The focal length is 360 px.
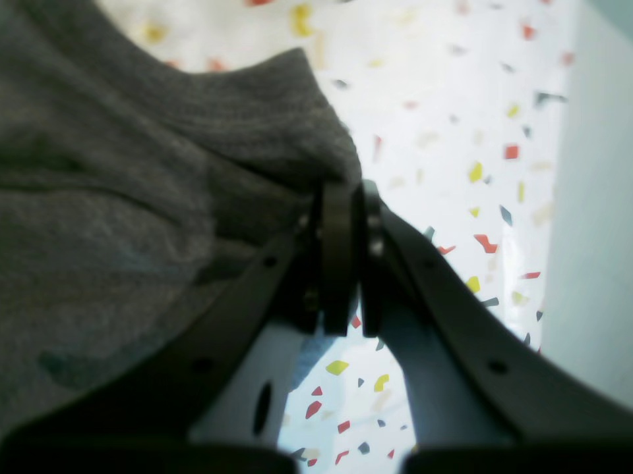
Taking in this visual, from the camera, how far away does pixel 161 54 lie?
14.8 centimetres

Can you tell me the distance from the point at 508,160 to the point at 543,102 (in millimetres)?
40

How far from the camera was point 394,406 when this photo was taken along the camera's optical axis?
0.232 metres

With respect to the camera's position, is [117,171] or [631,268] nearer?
[117,171]

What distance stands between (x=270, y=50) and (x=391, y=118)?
65 millimetres

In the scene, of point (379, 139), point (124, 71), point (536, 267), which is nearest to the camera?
point (124, 71)

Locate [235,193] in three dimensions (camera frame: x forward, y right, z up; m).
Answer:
(0.147, -0.031, 0.017)

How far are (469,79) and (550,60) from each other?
0.182ft

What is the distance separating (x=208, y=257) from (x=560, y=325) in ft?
0.828

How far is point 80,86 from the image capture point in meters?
0.128

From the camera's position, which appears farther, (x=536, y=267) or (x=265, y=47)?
(x=536, y=267)

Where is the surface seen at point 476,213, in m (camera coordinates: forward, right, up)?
(0.208, 0.096, 0.014)

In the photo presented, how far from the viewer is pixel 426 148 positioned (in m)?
0.190

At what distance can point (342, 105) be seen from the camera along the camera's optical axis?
173mm

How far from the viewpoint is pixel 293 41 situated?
16.1 cm

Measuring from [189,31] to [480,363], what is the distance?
0.160 meters

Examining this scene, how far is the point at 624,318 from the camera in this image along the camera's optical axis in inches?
10.67

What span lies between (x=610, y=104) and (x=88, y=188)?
0.946ft

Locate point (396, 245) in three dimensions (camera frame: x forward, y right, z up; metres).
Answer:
(0.089, 0.020, -0.002)

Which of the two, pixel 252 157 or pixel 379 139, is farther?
pixel 379 139

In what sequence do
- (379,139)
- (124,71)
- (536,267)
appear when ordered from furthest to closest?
(536,267) > (379,139) > (124,71)

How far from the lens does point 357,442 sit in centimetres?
23.2

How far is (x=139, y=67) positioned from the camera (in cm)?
13.0
